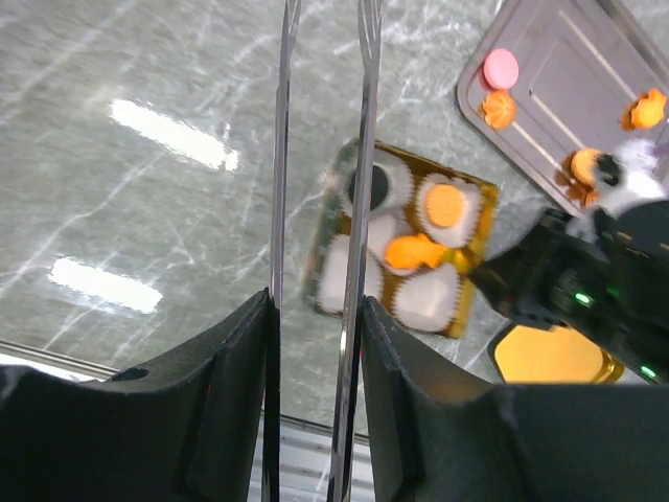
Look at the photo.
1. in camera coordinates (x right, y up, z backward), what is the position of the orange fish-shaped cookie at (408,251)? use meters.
(0.082, 0.002, -0.447)
